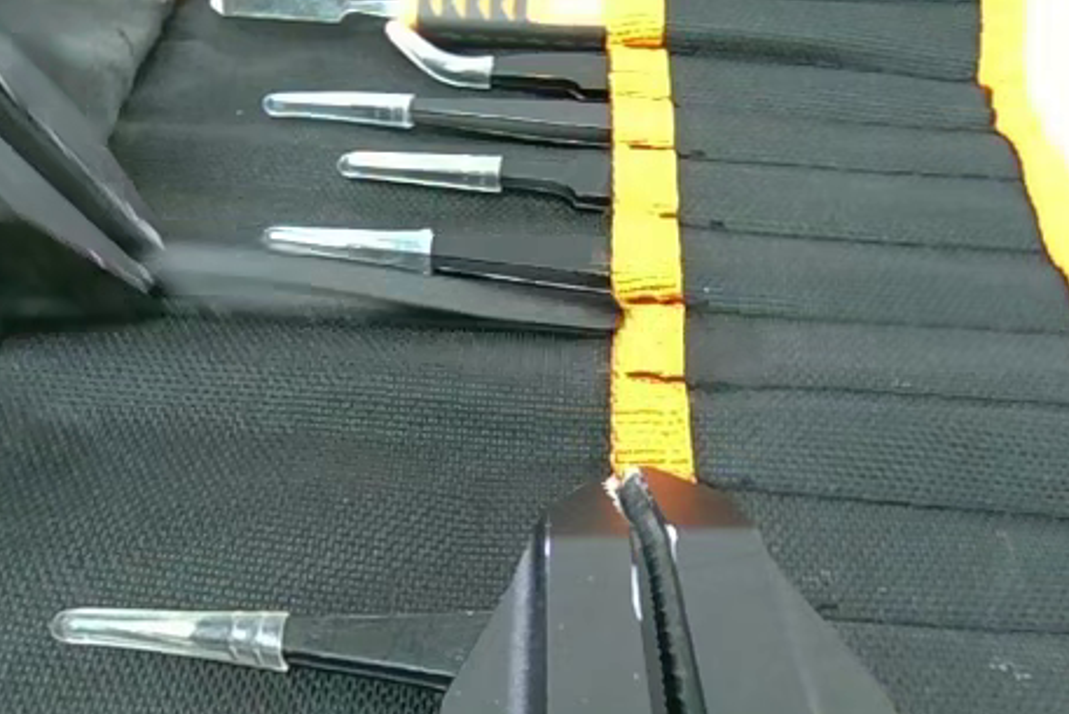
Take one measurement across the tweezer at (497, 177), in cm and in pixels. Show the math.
True size ≈ 4.4 cm
Opposite edges: (340, 171), (608, 182)
Size in the image = √((608 − 340)² + (182 − 171)²) = 268 px
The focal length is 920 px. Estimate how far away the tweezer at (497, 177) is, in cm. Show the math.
Depth = focal length × true size ÷ size in the image = 920 × 4.4 ÷ 268 = 15.1 cm
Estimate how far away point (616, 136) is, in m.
0.16
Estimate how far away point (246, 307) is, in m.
0.13
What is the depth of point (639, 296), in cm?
13.4
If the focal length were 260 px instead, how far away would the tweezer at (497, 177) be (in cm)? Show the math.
Depth = focal length × true size ÷ size in the image = 260 × 4.4 ÷ 268 = 4.3 cm
